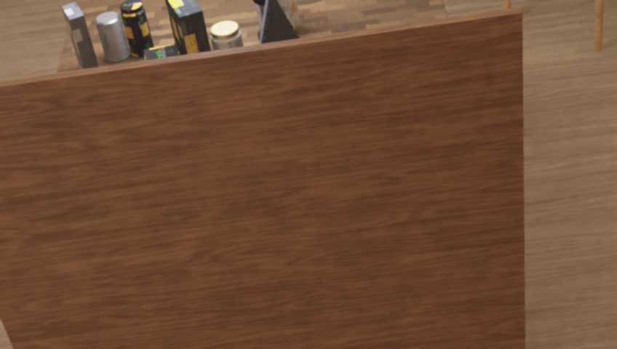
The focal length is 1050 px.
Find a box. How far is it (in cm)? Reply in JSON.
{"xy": [80, 36], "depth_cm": 266.2}
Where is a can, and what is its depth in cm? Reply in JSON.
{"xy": [112, 37], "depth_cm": 275.2}
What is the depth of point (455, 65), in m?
1.838
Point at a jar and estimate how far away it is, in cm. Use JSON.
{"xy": [136, 27], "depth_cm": 274.3}
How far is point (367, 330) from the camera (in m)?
2.215
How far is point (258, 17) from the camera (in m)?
2.808
